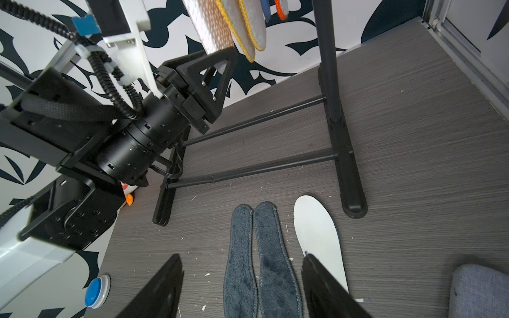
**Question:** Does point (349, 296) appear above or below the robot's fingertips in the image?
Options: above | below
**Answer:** below

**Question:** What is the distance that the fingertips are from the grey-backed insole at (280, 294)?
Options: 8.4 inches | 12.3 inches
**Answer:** 12.3 inches

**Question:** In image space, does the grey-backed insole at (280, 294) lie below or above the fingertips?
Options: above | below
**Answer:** below

